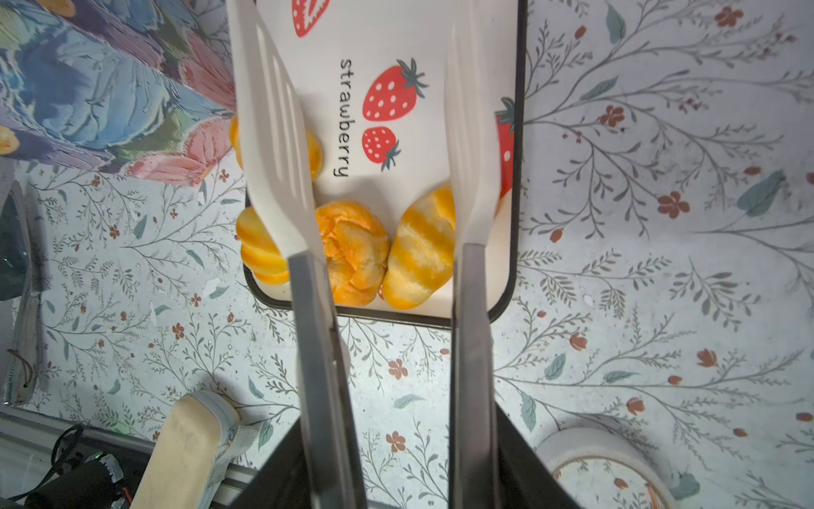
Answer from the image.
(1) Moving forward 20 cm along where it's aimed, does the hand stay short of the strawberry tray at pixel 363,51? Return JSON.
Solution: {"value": true}
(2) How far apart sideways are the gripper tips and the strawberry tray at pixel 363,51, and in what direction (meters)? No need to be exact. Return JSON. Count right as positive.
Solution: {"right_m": -0.04}
